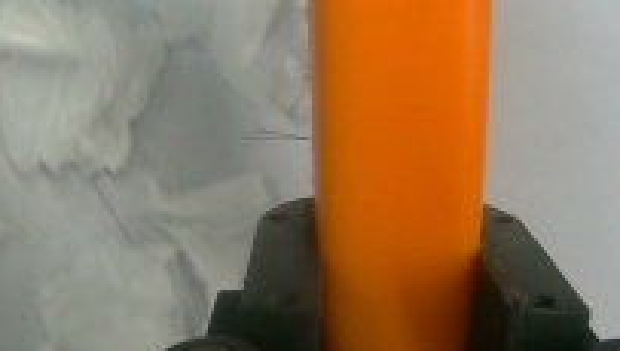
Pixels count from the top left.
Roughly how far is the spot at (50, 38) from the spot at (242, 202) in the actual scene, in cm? 7.7 cm.
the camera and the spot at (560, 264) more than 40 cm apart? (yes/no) No.
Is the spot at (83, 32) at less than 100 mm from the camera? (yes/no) No.
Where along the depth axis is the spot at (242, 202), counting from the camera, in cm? 20.9 cm.
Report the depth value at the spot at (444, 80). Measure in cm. 8.2 cm.
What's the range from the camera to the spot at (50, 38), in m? 0.206 m.
